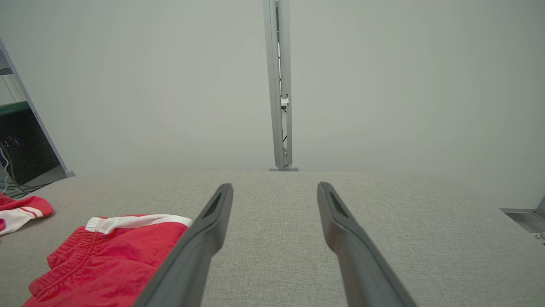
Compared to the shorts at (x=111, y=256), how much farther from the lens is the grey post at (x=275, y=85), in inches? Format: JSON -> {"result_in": 17.1}
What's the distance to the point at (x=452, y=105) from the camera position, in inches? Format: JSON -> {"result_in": 24.8}
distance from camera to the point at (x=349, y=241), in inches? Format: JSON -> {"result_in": 2.8}
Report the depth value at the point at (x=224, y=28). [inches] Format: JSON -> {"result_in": 24.5}
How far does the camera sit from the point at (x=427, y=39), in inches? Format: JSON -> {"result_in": 22.2}
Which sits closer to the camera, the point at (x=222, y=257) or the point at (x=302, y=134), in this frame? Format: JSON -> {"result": "point at (x=222, y=257)"}
